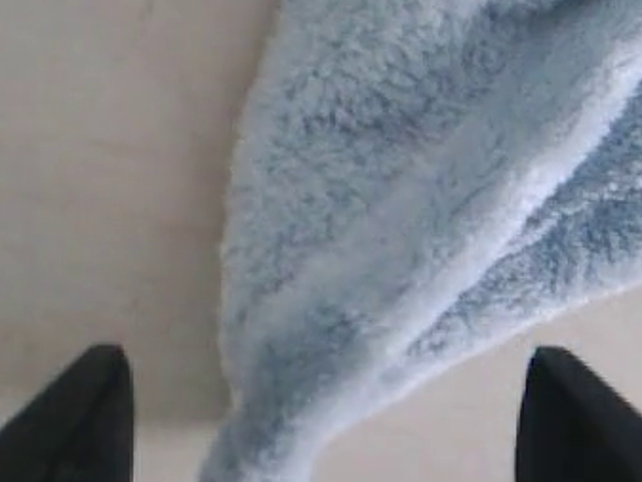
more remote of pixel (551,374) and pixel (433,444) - Pixel (433,444)
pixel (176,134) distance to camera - 6.1 inches
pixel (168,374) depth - 6.2 inches
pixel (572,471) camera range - 3.9 inches
